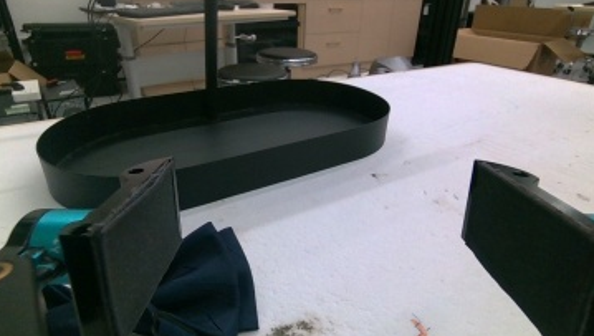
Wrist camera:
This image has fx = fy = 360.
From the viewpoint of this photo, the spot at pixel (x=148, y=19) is 1270 millimeters away.
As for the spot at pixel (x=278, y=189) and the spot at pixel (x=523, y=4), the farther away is the spot at pixel (x=523, y=4).
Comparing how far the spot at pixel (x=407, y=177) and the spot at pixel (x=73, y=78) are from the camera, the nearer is the spot at pixel (x=407, y=177).
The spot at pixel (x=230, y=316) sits 149 millimeters from the camera.
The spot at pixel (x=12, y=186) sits 244 millimeters from the camera.
